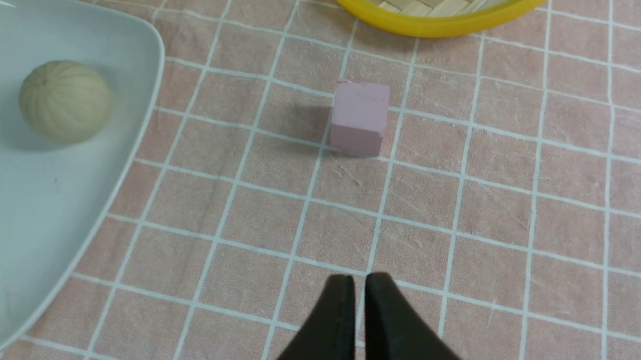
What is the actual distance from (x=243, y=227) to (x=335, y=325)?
230 millimetres

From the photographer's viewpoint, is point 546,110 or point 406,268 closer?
point 406,268

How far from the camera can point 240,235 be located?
311mm

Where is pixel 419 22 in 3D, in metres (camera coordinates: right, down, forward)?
(0.072, -0.115, 0.352)

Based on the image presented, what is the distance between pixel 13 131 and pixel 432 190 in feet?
0.913

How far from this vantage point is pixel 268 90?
35.3 cm

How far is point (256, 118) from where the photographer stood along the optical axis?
0.344 meters

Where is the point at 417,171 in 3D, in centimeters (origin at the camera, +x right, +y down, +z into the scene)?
(6.6, -0.6, 32.9)

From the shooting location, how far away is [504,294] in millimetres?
296

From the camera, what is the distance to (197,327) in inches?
11.38

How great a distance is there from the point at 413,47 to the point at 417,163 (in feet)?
0.321

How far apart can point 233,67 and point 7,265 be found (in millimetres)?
192

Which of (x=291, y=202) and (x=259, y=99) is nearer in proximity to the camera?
(x=291, y=202)

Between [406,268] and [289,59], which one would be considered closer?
[406,268]

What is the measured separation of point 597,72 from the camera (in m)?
0.362

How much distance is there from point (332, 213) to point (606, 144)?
0.202 meters

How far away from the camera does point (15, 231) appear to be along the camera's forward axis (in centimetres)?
29.9

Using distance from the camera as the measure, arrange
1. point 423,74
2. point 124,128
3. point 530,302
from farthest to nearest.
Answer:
point 423,74, point 124,128, point 530,302

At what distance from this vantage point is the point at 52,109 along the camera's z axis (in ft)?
0.947

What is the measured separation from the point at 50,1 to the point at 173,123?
13.0 cm

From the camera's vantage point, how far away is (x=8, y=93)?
1.097ft

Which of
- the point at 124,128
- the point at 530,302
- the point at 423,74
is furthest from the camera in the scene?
the point at 423,74

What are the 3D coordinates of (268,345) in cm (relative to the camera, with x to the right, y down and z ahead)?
(-3.0, 9.7, 28.5)
